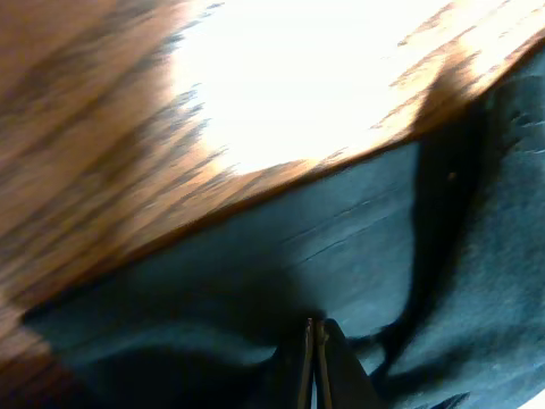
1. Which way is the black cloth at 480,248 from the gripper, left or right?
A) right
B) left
A
